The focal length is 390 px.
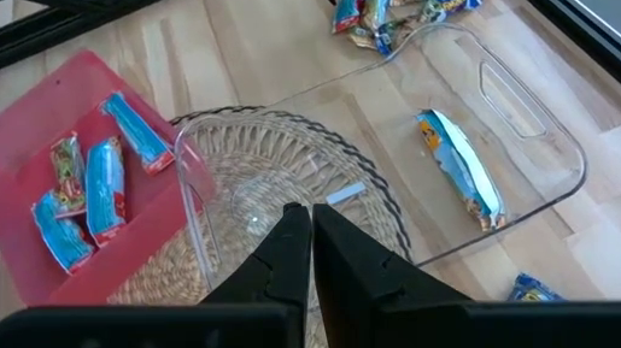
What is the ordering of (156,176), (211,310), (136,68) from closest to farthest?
1. (211,310)
2. (156,176)
3. (136,68)

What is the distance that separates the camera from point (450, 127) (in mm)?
363

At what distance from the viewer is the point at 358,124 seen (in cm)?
41.6

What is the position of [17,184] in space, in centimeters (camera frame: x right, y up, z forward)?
(-35.1, -1.3, 44.1)

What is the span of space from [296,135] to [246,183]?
0.239 ft

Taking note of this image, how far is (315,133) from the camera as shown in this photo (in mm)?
414

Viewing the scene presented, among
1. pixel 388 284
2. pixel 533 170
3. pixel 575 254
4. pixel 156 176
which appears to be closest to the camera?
pixel 388 284

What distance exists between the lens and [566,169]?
36.2 centimetres

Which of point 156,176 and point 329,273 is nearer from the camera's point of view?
point 329,273

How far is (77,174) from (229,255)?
0.199m

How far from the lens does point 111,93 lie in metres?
0.455

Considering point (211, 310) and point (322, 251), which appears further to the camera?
point (322, 251)

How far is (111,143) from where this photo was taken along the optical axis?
16.46 inches

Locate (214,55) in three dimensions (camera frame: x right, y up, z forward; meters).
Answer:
(-0.125, 0.153, 0.496)

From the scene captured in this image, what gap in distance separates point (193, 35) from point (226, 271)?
33.3 centimetres

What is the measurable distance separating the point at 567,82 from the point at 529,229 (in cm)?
16.3

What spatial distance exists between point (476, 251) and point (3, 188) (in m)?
0.493

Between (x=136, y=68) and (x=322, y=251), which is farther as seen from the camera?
(x=136, y=68)

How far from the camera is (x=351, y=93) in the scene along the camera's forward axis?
435 millimetres

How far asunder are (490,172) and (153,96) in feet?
1.279

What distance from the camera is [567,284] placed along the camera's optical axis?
32.1 cm

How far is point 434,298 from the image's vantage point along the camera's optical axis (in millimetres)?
62

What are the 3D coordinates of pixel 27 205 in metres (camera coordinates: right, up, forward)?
(-0.322, -0.036, 0.421)
